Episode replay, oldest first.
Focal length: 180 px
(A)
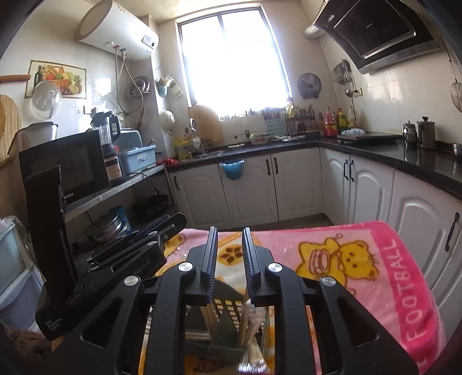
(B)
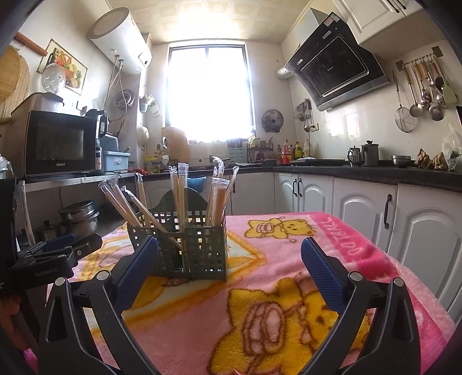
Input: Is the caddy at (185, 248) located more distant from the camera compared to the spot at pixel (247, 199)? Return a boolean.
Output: False
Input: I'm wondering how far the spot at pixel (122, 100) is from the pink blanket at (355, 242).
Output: 2.09 m.
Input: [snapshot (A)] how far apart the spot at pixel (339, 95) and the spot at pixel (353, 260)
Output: 1.87 m.
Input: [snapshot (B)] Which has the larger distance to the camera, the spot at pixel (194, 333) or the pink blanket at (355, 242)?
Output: The pink blanket at (355, 242).
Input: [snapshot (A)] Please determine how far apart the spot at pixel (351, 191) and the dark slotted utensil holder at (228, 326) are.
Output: 1.04 m.
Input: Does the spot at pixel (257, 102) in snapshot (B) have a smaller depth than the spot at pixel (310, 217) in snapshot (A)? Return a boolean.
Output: False
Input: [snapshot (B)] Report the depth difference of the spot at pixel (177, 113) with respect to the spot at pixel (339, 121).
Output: 0.75 m.
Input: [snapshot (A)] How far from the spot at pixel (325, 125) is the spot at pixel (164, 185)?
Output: 1.57 m.
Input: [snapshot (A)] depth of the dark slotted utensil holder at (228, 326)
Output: 0.18 m.
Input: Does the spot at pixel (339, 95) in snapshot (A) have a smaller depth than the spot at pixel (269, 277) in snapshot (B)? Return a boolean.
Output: False
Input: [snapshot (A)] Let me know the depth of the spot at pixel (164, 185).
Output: 1.45 m.
